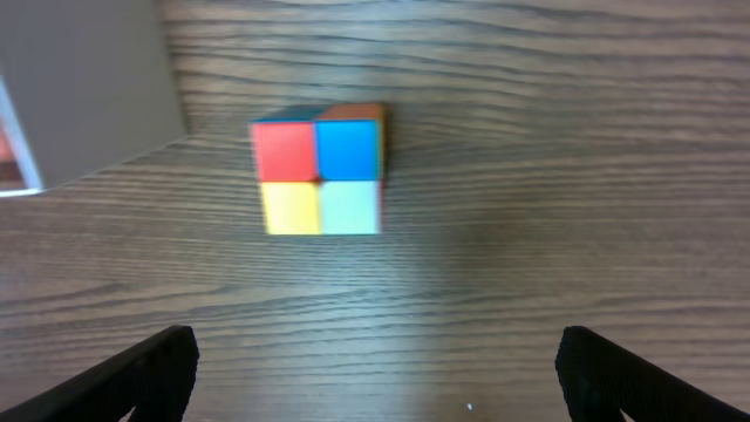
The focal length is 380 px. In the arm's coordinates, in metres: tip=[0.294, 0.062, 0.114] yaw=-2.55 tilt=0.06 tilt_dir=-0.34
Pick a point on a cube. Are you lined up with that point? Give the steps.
Cube: at (349, 198)
Spot straight below the gripper: (378, 227)
Error right in the image ~ -0.011 m
Error up in the image ~ 0.014 m
Image right, in the arm's axes = (cos(yaw), sin(yaw)) = (cos(-2.55), sin(-2.55)) = (-0.830, -0.558)
Image up, in the arm's axes = (-sin(yaw), cos(yaw)) = (0.558, -0.830)
Move = error right * image right + error up * image up = -0.011 * (-0.830, -0.558) + 0.014 * (0.558, -0.830) = (0.017, -0.005) m
New position = tip + move = (0.294, 0.062) + (0.017, -0.005) = (0.311, 0.057) m
Distance to move = sqrt(0.017**2 + (-0.005)**2) = 0.018 m
Lined up (within 0.02 m)? 0.018 < 0.02, so yes
